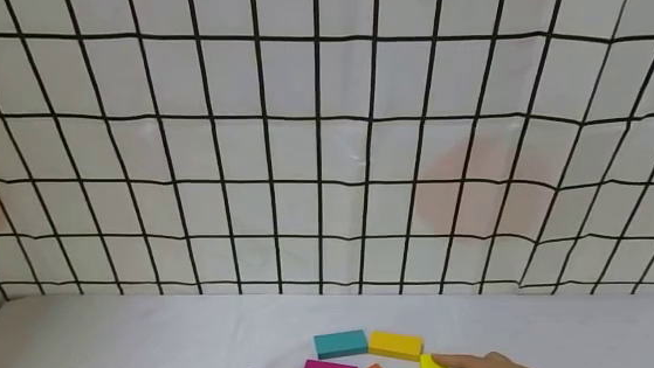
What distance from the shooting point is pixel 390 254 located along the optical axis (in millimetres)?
685

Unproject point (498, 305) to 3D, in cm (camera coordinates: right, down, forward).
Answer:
(21.7, 17.0, 69.8)

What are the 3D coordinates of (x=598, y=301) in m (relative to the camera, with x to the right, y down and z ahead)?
(0.345, 0.166, 0.702)

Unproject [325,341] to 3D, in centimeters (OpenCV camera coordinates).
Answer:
(-0.2, 20.7, 65.1)

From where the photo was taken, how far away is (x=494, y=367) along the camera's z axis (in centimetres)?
56.2

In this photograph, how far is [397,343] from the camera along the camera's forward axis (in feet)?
2.10

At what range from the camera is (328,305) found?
70.0cm

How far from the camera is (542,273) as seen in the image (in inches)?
27.25

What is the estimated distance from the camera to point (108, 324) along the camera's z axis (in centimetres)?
68.1

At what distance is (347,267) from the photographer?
691 millimetres

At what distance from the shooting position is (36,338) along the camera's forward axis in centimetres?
65.9

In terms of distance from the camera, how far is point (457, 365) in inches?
22.96
